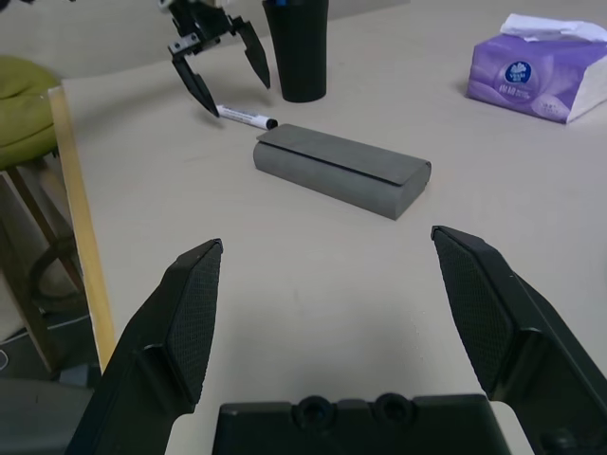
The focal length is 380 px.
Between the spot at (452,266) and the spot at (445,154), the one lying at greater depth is the spot at (445,154).
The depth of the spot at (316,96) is 49.9 cm.
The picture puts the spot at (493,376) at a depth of 8.7 cm.
